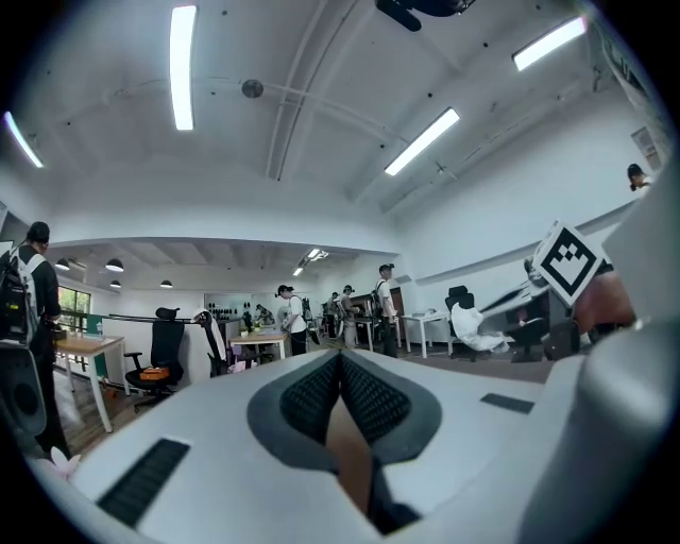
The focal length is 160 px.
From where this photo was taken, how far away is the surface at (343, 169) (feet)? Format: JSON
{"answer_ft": 8.8}
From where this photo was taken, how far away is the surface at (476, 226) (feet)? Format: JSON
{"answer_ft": 7.4}
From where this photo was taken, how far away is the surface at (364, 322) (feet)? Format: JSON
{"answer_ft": 11.8}
